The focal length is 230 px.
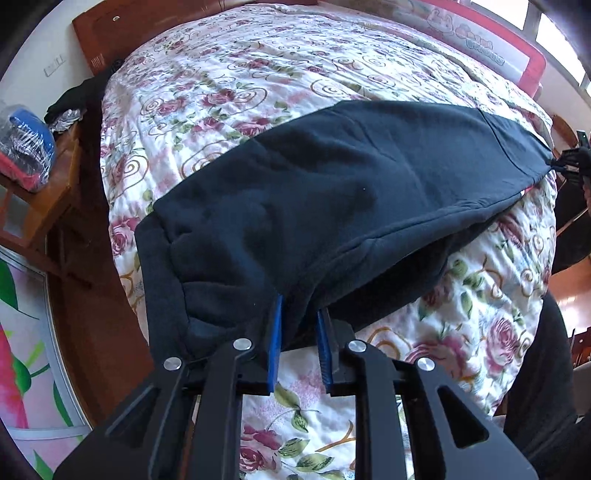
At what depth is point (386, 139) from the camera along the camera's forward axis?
0.209 m

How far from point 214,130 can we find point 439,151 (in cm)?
30.7

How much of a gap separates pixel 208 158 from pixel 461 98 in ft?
1.895

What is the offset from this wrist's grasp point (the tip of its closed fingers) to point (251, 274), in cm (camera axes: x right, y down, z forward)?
(-3.1, -1.6, 2.7)

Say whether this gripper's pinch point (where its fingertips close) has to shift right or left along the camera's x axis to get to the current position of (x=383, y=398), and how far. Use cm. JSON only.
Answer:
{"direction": "right", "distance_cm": 2.5}

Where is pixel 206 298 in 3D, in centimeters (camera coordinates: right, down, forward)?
(-6.4, 3.7, 15.3)

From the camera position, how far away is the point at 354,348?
7.4cm

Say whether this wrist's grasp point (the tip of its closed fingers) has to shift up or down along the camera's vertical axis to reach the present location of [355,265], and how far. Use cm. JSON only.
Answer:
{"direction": "up", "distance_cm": 2.4}

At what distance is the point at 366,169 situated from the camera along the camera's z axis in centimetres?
18.2

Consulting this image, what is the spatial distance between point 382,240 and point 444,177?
5.65 inches

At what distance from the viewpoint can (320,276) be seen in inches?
4.86

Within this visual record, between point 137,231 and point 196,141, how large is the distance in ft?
0.565

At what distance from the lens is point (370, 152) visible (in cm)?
19.3

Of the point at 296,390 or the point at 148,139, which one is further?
the point at 148,139

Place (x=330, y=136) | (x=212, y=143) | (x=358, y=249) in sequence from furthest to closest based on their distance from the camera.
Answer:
(x=212, y=143), (x=330, y=136), (x=358, y=249)

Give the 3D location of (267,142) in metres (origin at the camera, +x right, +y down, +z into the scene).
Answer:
(-0.027, -0.100, 0.200)

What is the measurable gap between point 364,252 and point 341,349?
6.7cm

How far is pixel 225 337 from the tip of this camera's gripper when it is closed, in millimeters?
55

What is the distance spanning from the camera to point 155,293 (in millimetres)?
158

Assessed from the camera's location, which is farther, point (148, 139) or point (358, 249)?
point (148, 139)

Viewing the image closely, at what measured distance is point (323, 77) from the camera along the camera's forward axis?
12.81 inches

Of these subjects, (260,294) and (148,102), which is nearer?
(260,294)

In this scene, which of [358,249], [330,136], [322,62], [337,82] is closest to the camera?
[358,249]

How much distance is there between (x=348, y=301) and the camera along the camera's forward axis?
0.160m

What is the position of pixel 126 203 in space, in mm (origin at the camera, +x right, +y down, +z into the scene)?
(-234, -61, 247)

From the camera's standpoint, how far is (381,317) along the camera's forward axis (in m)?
0.165

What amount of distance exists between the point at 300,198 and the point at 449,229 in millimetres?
117
